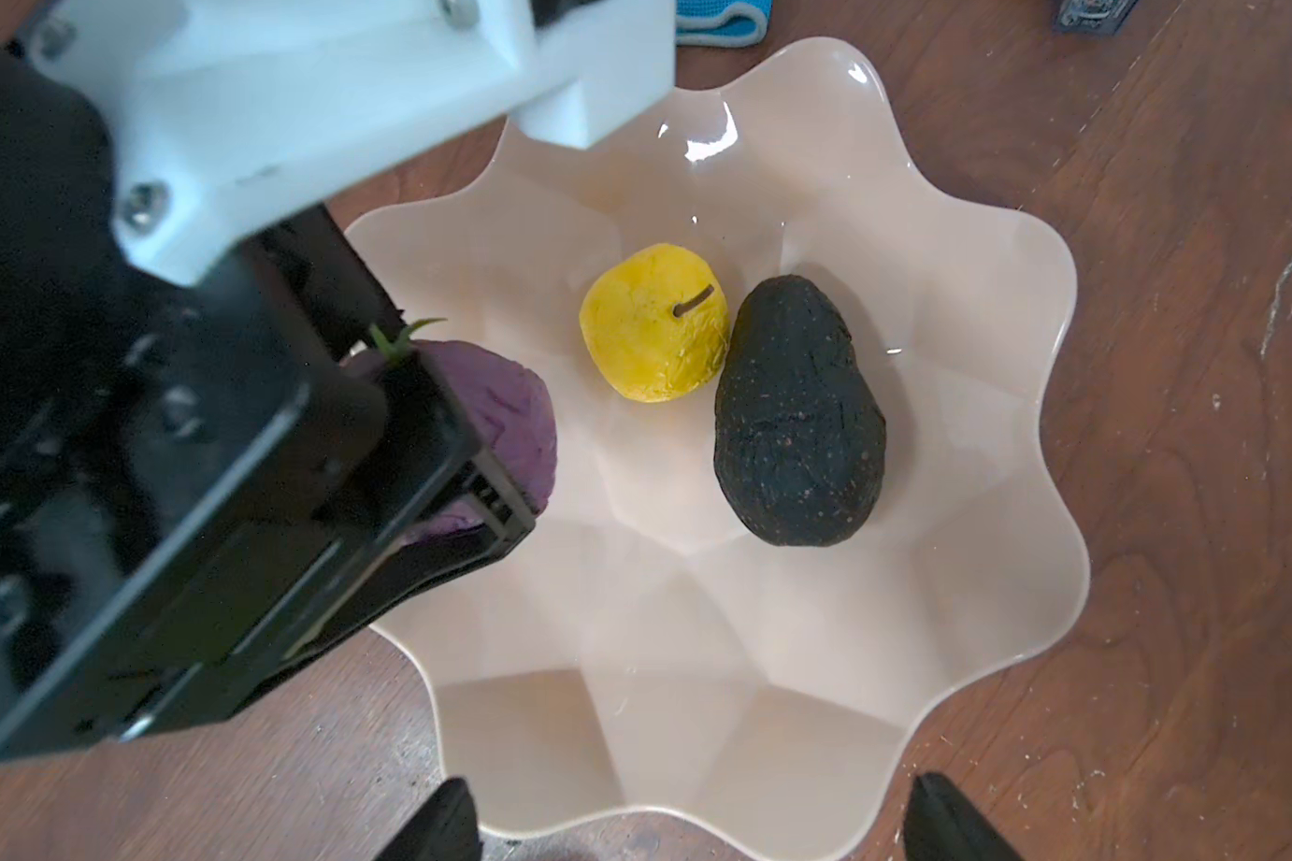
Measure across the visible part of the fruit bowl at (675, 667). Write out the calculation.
True size ~ 23.6 cm
Opposite edges: (700, 92), (753, 858)
Size in pixels = sqrt((753 - 700)**2 + (858 - 92)**2) = 768 px
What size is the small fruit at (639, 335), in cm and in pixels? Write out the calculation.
True size ~ 5.1 cm
Opposite edges: (595, 362), (720, 289)
Size in pixels = sqrt((720 - 595)**2 + (362 - 289)**2) = 145 px
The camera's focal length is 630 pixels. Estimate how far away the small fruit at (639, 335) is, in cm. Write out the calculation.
Depth = focal length * true size / size in pixels = 630 * 5.1 / 145 = 22.2 cm
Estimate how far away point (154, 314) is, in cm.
8.0
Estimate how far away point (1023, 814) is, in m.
0.231
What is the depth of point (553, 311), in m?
0.269
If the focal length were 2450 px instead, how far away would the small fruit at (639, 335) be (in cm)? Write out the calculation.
Depth = focal length * true size / size in pixels = 2450 * 5.1 / 145 = 86.2 cm
